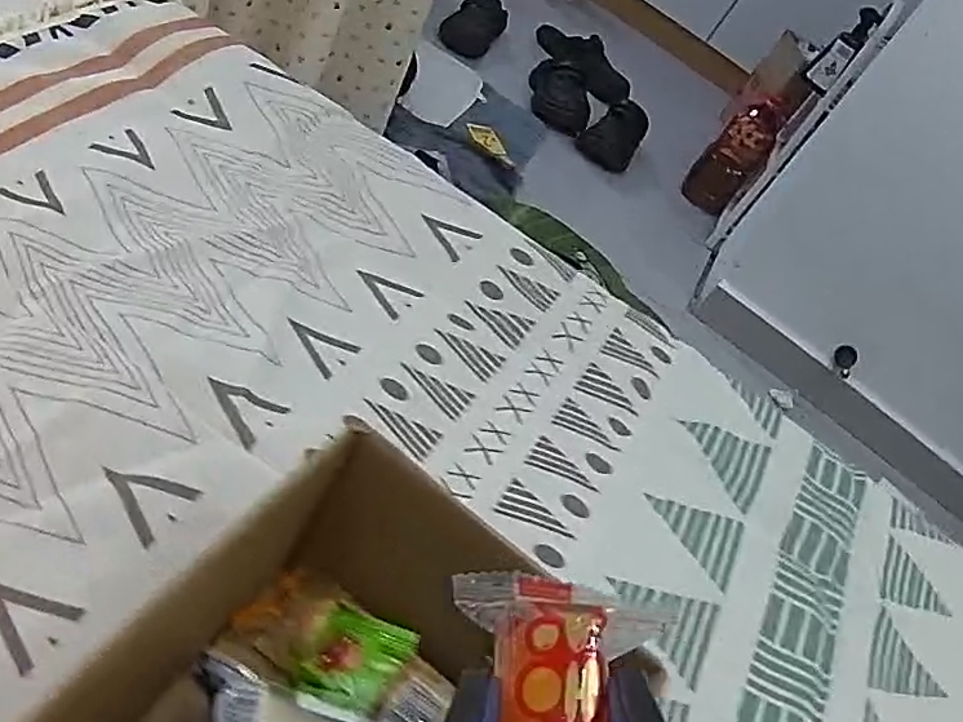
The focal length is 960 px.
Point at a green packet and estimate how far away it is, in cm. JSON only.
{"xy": [354, 660], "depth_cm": 34.1}
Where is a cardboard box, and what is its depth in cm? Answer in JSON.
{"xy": [360, 514], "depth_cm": 37.1}
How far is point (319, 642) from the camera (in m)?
0.342
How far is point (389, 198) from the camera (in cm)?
64.6
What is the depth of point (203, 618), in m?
0.323
